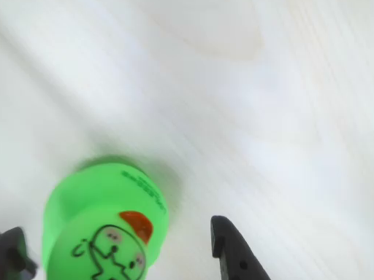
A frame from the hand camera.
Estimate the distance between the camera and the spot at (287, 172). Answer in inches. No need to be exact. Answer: 5 inches.
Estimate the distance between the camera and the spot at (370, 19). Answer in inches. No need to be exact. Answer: 5 inches.
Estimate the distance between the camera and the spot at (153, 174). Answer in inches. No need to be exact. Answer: 5 inches.
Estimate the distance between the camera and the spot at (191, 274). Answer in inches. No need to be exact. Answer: 6 inches.
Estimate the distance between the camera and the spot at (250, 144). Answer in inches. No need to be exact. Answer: 5 inches.
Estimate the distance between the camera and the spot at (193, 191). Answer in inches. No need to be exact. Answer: 5 inches.
